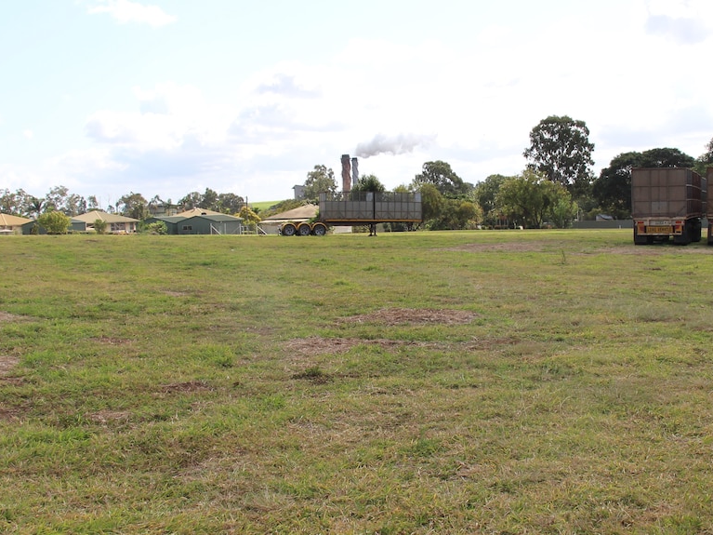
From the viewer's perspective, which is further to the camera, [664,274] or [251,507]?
[664,274]

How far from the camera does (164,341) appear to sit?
7.58 m

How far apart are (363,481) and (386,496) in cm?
23

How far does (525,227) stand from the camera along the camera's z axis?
76.2m

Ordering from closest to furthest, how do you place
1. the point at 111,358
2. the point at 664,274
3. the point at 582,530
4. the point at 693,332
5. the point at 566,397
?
1. the point at 582,530
2. the point at 566,397
3. the point at 111,358
4. the point at 693,332
5. the point at 664,274

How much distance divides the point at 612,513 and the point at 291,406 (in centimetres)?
263

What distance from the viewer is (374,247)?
23058 millimetres

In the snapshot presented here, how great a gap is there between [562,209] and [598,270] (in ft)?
205

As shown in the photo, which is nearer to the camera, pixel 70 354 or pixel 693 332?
pixel 70 354

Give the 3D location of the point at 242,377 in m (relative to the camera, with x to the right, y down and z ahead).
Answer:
(-1.07, 1.03, 6.12)

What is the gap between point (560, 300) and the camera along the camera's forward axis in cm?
1073

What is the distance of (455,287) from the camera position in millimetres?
12093

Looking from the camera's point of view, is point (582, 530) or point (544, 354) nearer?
point (582, 530)

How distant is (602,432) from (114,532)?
3305 millimetres

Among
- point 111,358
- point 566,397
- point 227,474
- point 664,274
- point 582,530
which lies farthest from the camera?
point 664,274

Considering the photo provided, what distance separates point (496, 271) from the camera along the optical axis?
50.1 ft

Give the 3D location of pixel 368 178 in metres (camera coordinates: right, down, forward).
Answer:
(1.04, -7.62, 55.52)

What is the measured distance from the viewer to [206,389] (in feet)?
19.0

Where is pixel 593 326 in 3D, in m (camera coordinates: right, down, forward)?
(3.12, 0.77, 8.53)

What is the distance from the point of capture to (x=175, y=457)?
4367mm

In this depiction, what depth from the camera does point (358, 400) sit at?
215 inches

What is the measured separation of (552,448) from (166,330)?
528cm

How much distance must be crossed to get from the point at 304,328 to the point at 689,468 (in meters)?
5.13
